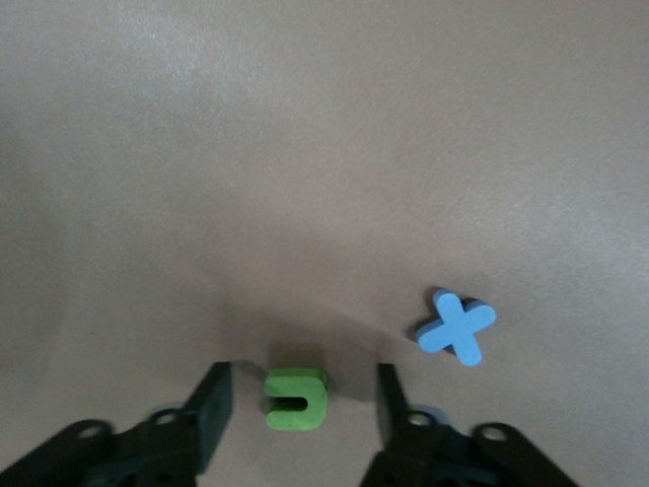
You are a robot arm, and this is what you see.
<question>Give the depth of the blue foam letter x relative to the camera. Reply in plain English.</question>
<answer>Approximately 146mm.</answer>
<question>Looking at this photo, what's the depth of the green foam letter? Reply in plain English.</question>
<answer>I'd say 154mm.</answer>
